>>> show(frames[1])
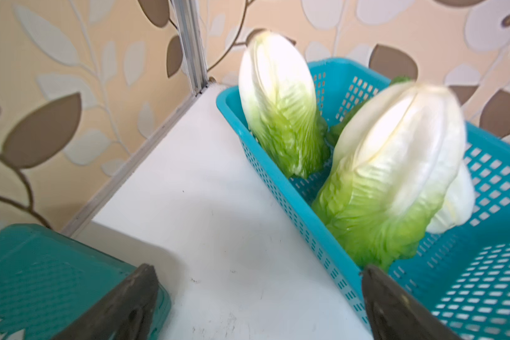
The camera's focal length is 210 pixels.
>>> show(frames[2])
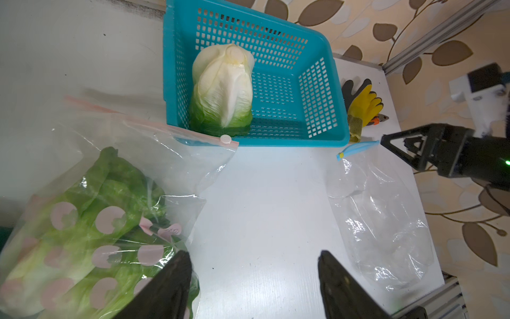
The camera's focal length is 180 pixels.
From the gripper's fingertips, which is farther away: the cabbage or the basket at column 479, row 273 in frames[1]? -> The basket
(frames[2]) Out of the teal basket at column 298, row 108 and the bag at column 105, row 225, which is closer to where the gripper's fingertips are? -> The bag
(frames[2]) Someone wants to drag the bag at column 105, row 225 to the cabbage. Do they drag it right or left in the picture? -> Right
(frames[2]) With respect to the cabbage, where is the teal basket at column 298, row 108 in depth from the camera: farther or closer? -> Farther
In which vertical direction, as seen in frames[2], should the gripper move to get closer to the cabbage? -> Up
